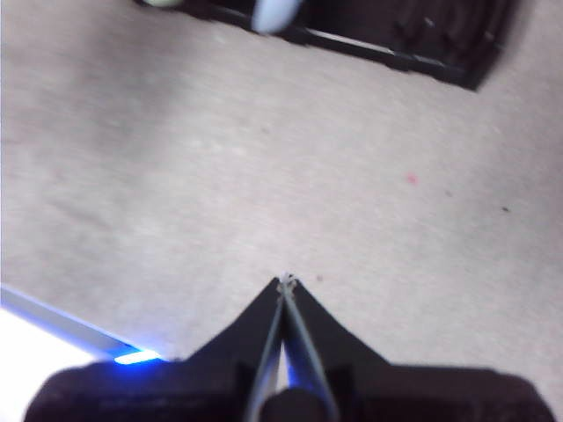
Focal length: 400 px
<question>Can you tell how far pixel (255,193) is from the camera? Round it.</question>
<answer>Approx. 16 in.</answer>
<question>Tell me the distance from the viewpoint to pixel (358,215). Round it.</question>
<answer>Approx. 15 in.</answer>
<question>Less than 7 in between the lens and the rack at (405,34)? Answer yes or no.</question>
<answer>No.</answer>
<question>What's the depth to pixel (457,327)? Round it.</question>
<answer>Approx. 14 in.</answer>
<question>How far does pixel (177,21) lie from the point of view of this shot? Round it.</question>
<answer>Approx. 18 in.</answer>
